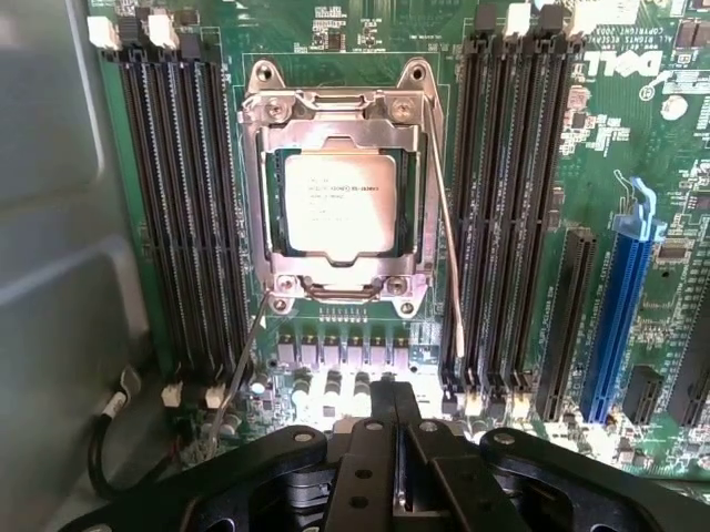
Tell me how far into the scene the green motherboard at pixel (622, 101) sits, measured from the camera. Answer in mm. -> approx. 155 mm
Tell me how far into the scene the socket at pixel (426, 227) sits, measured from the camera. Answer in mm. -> approx. 175 mm
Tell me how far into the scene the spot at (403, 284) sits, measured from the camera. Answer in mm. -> approx. 179 mm
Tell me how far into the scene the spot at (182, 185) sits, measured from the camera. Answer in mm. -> approx. 174 mm
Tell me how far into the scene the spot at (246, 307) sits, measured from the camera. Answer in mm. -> approx. 196 mm
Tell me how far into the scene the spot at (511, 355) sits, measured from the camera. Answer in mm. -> approx. 191 mm
